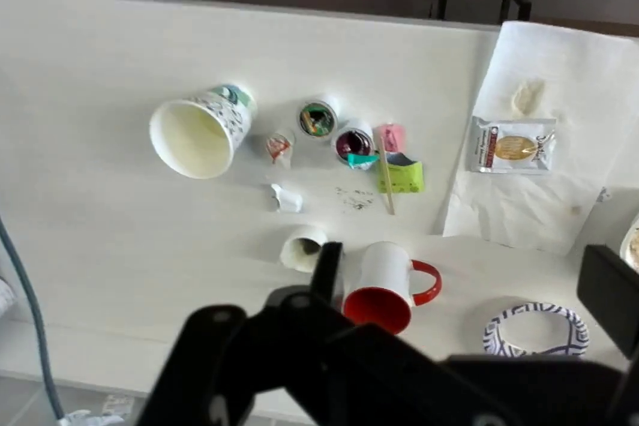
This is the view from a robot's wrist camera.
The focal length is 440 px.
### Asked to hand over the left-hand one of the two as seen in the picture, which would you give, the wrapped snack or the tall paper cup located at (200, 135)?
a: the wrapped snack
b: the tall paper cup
b

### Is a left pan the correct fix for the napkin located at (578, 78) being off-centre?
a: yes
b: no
b

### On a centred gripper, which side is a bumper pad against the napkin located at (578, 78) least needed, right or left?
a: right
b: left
b

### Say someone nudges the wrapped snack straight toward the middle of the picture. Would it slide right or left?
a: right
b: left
b

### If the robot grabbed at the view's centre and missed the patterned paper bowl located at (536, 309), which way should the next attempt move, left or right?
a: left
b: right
b

